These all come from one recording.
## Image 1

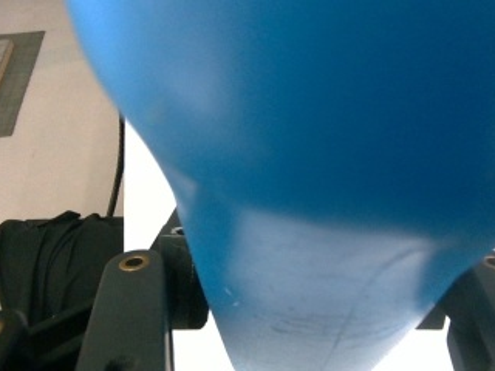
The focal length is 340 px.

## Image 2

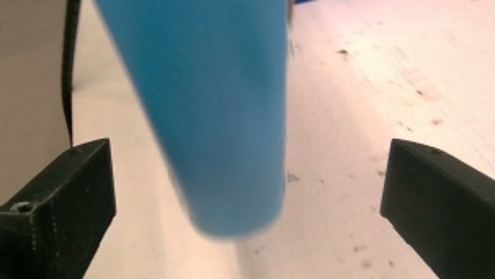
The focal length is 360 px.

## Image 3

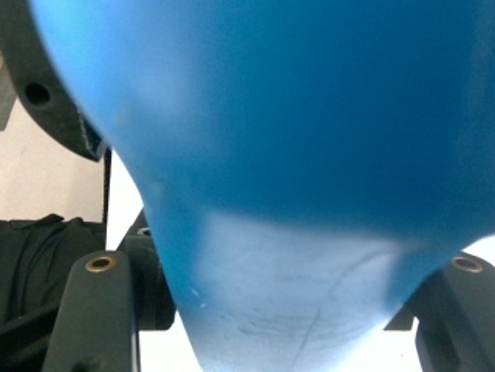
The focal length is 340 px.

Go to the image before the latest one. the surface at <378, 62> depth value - 33.0 centimetres
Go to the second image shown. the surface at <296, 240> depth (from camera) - 23.9 centimetres
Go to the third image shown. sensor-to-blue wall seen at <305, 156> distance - 4.3 centimetres
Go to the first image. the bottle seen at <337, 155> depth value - 4.2 centimetres
